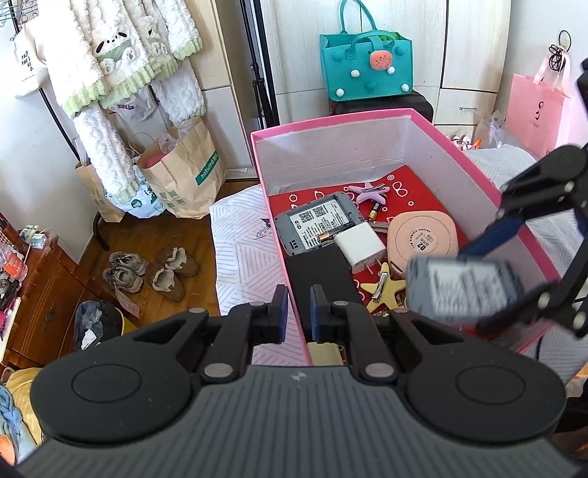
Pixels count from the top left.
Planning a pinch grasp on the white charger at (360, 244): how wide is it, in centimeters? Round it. 4
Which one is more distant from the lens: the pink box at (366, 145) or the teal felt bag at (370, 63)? teal felt bag
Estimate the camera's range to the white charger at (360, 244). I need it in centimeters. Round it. 28
